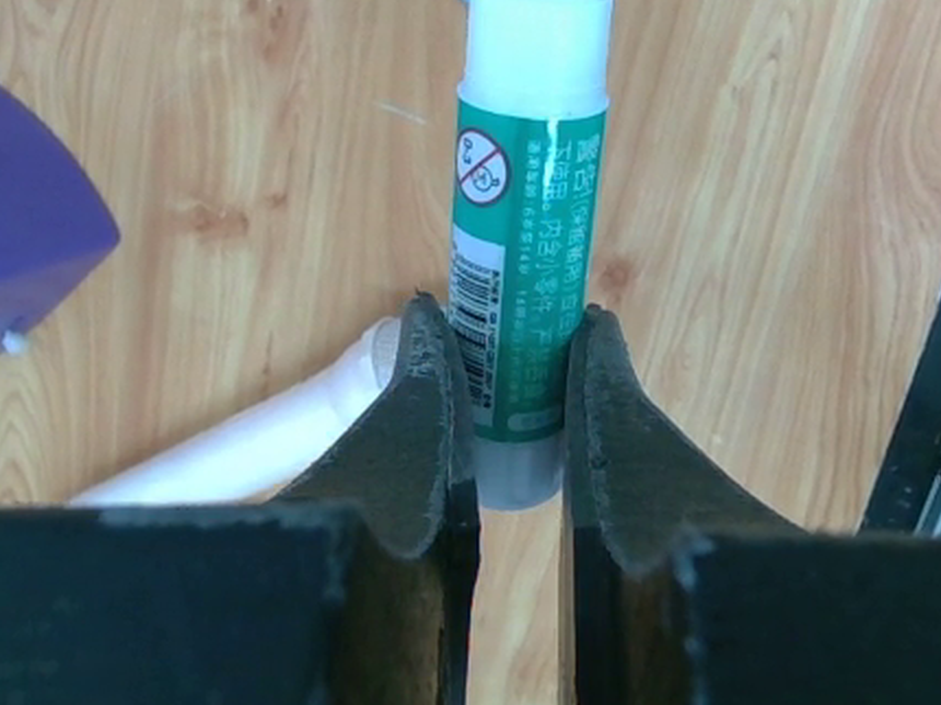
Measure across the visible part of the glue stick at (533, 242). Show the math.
Physical span ≈ 1.7 cm
Opposite edges: (453, 239), (589, 245)
Apparent span = √((589 − 453)² + (245 − 239)²) = 136 px
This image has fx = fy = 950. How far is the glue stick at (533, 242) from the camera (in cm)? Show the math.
Depth = focal length × physical span / apparent span = 950 × 1.7 / 136 = 11.9 cm
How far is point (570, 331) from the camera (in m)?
0.127
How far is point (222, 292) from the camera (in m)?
0.405
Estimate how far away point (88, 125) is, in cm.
40.1
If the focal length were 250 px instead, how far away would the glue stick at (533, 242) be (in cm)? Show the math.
Depth = focal length × physical span / apparent span = 250 × 1.7 / 136 = 3.1 cm
